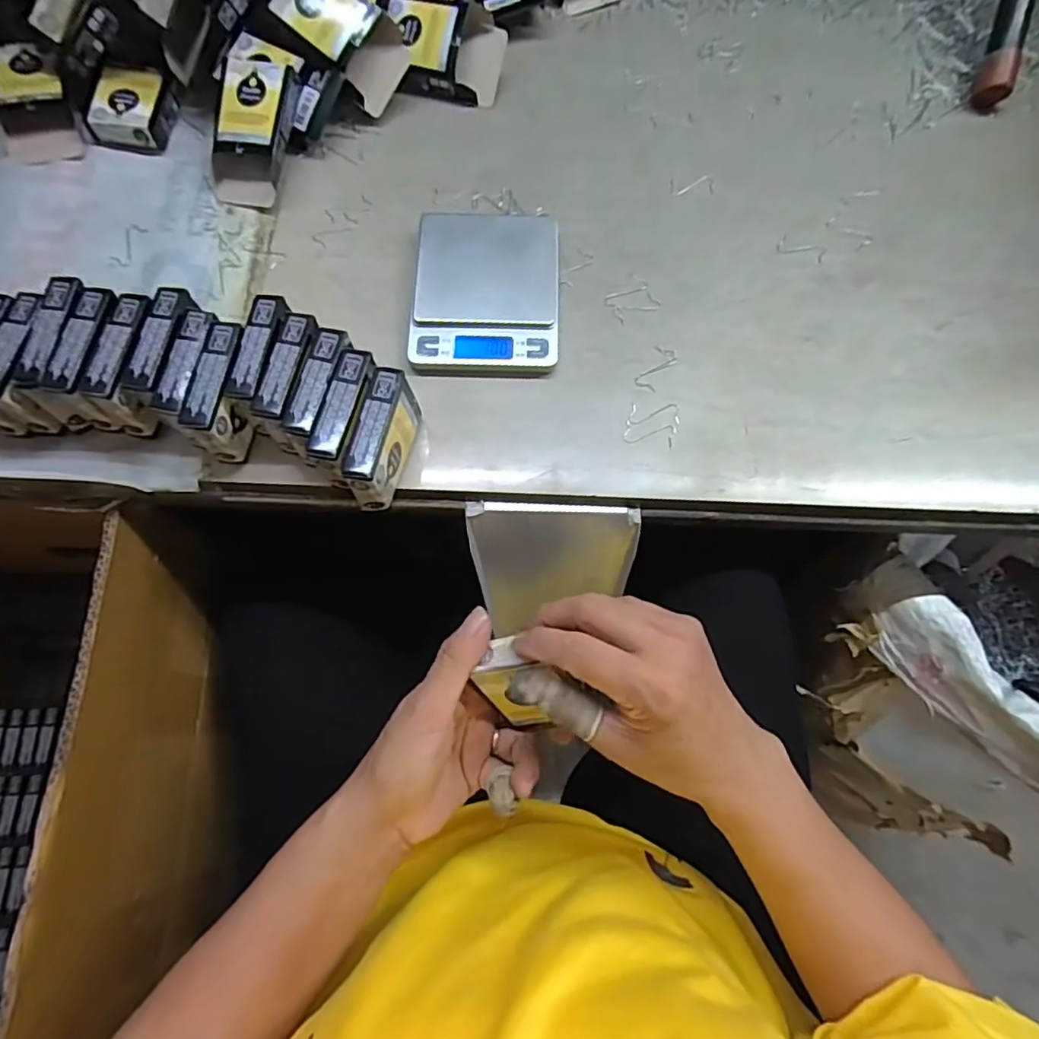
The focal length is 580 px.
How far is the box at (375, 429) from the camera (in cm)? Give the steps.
Edge pixels: (404, 374), (359, 505)
Actual size ≈ 8.7 cm
Apparent size = √((404 − 359)² + (505 − 374)²) = 139 px
Distance = focal length × actual size / apparent size = 580 × 8.7 / 139 = 36.3 cm
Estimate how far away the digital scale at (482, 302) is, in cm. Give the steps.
Edge pixels: (482, 213), (482, 370)
Actual size ≈ 11.3 cm
Apparent size = 370 − 213 = 157 px
Distance = focal length × actual size / apparent size = 580 × 11.3 / 157 = 41.7 cm
